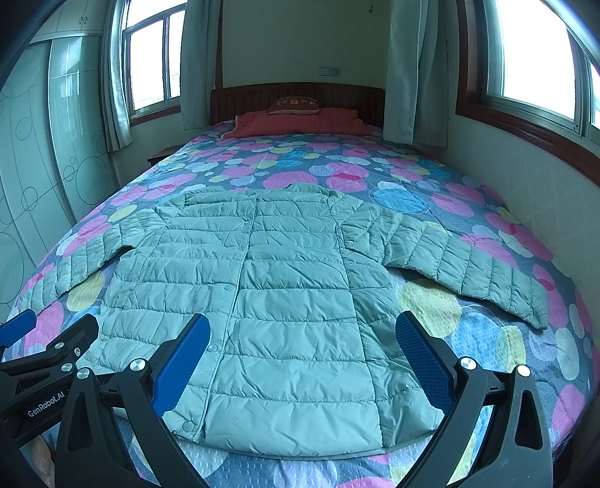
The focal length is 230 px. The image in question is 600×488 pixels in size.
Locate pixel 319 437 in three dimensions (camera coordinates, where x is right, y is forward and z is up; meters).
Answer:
(0.013, 0.144, -0.150)

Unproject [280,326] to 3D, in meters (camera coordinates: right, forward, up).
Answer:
(-0.027, 0.254, -0.084)

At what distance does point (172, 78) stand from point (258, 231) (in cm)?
226.5

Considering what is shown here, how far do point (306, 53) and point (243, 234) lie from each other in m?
1.877

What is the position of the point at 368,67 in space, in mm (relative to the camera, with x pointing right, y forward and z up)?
(545, 1433, 1561)

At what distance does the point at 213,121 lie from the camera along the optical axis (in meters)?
1.617

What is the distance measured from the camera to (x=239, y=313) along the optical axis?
26.7 centimetres

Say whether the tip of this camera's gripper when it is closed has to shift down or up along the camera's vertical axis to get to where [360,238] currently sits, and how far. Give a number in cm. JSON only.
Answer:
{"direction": "up", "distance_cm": 6.1}

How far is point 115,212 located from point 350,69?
1.942m

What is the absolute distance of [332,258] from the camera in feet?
1.137

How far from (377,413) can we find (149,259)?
38.1 cm

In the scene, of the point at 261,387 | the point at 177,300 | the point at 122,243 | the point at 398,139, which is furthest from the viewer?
the point at 398,139

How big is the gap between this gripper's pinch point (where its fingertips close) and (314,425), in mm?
111

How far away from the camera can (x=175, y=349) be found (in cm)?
7.5

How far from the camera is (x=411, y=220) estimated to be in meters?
0.435

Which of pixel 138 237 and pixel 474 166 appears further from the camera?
pixel 474 166

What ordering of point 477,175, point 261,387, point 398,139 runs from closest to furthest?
point 261,387, point 477,175, point 398,139

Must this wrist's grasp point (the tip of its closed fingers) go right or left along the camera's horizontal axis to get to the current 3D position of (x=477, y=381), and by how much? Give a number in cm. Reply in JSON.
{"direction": "right", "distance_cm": 5.5}

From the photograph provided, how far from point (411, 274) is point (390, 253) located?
49 mm

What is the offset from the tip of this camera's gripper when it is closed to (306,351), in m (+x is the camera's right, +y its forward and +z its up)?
(0.002, 0.101, -0.068)

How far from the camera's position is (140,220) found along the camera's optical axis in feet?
1.389

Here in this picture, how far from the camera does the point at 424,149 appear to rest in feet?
3.488

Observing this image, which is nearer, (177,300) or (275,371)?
(275,371)

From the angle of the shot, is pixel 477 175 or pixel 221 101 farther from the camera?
pixel 221 101

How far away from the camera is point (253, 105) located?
5.127 ft

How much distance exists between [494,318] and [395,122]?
2.890 feet

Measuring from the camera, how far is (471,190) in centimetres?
63.7
